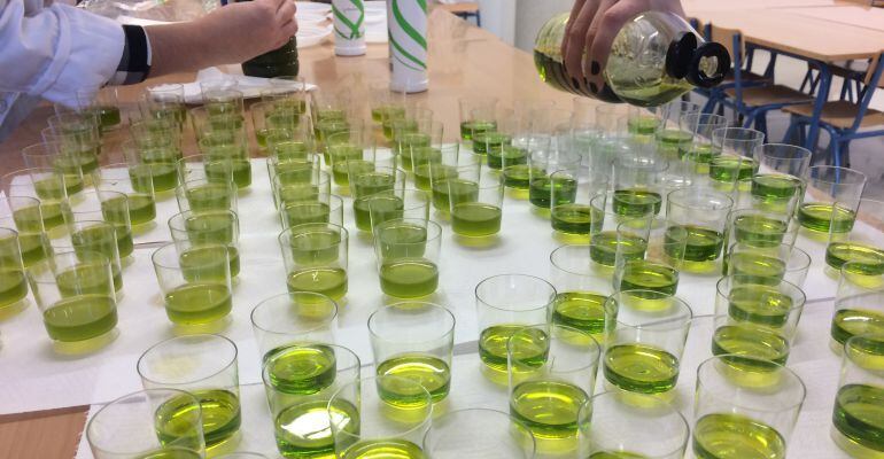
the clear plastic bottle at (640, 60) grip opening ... 9.2 cm
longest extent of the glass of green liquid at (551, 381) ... 9.4 cm
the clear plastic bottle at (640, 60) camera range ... 100.6 cm
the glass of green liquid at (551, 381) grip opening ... 6.3 cm
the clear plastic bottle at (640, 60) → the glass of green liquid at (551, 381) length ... 42.9 cm
